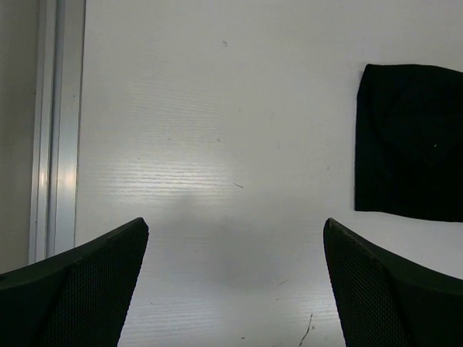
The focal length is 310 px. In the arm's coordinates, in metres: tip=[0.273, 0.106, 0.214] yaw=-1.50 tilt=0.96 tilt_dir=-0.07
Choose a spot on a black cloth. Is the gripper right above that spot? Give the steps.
Black cloth: at (426, 116)
Going straight down, the gripper lands at: (207, 215)
Error right in the picture ≈ 0.288 m
Error up in the picture ≈ 0.132 m
Picture right, in the arm's axes = (cos(yaw), sin(yaw)) = (cos(-1.50), sin(-1.50)) = (0.071, -0.997)
Picture up, in the arm's axes = (-sin(yaw), cos(yaw)) = (0.997, 0.071)
Move = error right * picture right + error up * picture up = 0.288 * (0.071, -0.997) + 0.132 * (0.997, 0.071) = (0.152, -0.278) m
New position = tip + move = (0.273, 0.106) + (0.152, -0.278) = (0.425, -0.172) m
Distance to move = sqrt(0.152^2 + (-0.278)^2) = 0.317 m
Lined up (within 0.02 m)? 0.317 >= 0.02, so no
